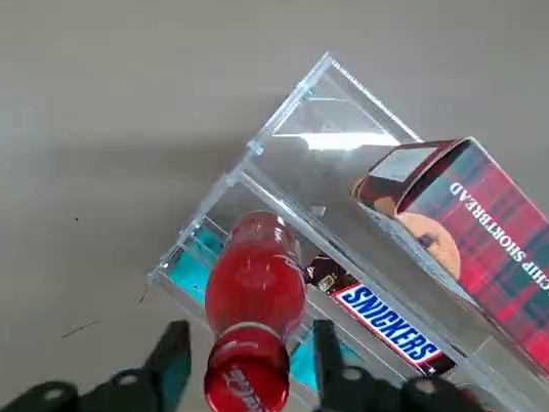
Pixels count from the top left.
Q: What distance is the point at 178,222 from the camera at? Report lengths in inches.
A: About 15.1 in from the camera.
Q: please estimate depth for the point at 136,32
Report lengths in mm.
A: It's roughly 354 mm from the lens.
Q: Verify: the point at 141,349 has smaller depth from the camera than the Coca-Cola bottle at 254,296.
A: Nope.
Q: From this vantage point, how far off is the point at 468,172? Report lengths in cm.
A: Looks like 14.6 cm.
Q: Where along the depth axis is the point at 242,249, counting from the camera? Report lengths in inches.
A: I'd estimate 7.9 in.
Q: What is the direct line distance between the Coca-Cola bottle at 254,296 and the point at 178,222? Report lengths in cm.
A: It's about 23.5 cm.
